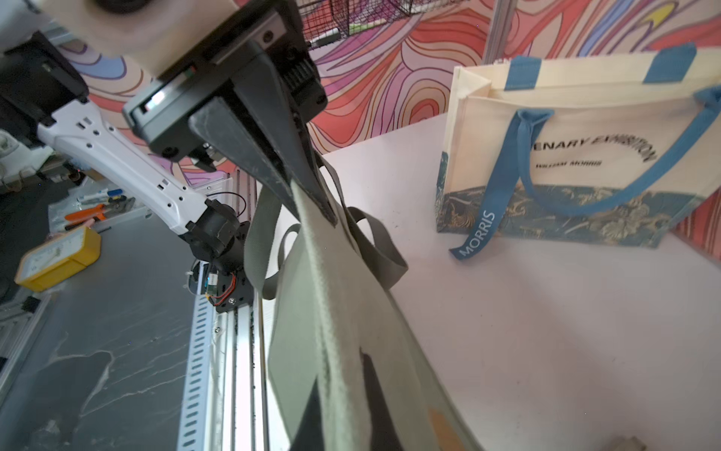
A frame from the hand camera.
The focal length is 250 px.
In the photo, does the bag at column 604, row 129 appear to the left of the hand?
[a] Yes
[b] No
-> [b]
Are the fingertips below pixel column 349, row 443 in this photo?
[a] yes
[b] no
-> [b]
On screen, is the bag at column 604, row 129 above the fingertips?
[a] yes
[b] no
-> [a]
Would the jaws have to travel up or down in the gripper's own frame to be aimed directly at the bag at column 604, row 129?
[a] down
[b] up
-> [b]
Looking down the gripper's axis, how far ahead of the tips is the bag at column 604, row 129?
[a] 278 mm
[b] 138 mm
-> [a]
